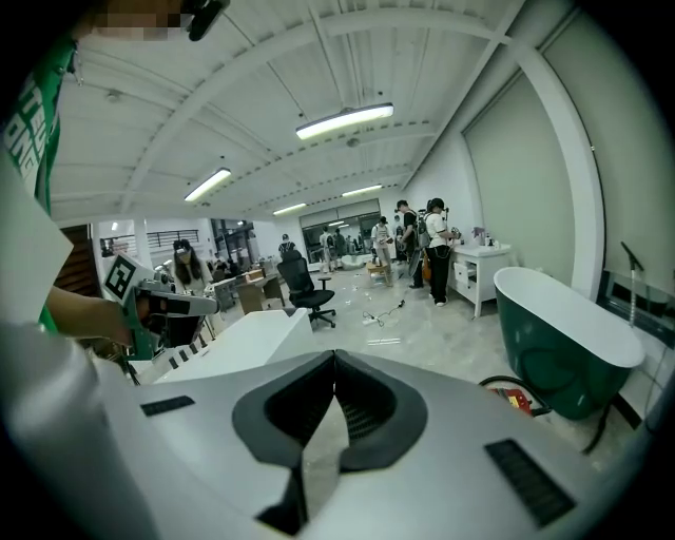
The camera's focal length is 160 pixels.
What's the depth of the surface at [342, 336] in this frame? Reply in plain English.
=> 1.88 m from the camera.
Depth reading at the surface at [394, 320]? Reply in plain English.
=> 1.98 m, roughly.
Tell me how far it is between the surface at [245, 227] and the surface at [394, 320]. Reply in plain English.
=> Around 5.05 m, point to point.
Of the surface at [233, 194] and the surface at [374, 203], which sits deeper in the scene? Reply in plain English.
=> The more distant is the surface at [374, 203].
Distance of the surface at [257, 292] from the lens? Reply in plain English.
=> 2.57 m, roughly.
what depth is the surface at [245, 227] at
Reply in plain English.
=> Roughly 4.65 m.
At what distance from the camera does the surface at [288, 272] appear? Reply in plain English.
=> 2.29 m or so.
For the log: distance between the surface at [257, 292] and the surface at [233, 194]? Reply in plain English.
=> Somewhere around 2.68 m.
